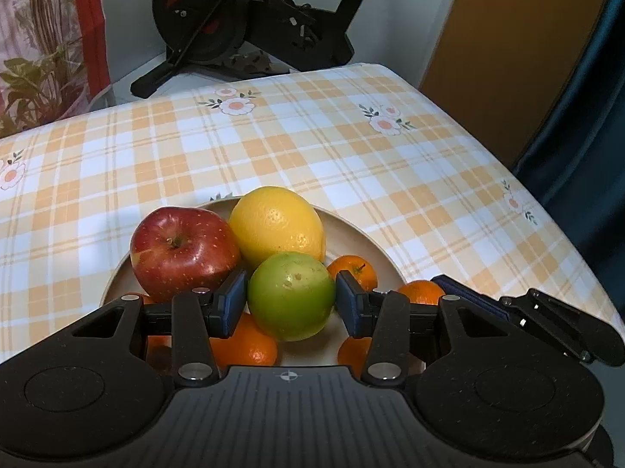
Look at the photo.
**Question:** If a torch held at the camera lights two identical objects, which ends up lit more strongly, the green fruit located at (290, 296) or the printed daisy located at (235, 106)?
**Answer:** The green fruit

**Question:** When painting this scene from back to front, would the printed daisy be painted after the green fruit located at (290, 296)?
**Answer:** No

